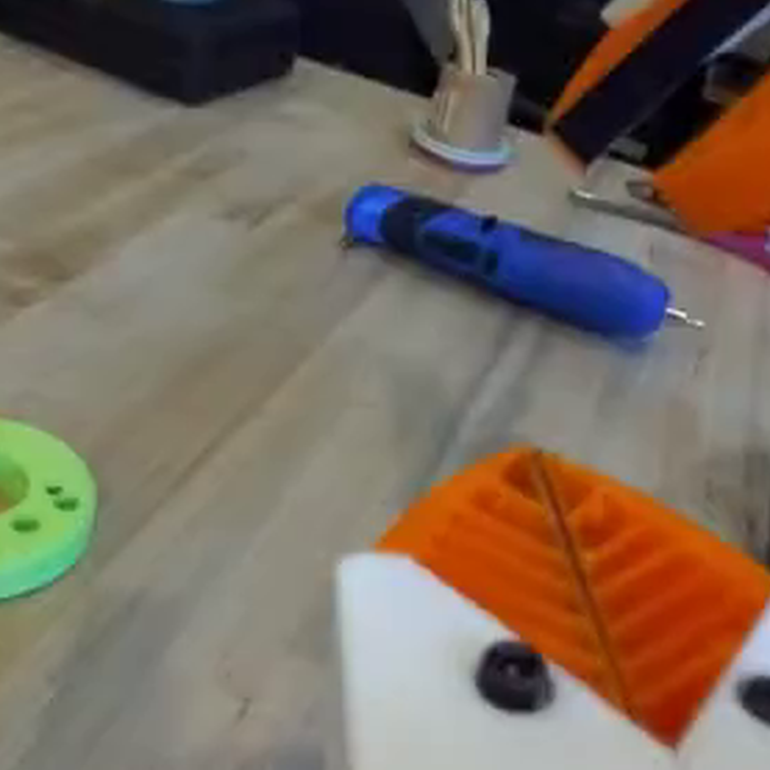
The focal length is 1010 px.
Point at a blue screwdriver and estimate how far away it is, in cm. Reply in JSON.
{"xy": [554, 276], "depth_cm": 60.1}
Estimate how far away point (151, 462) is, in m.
0.440
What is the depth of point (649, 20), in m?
0.303
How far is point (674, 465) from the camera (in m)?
0.517
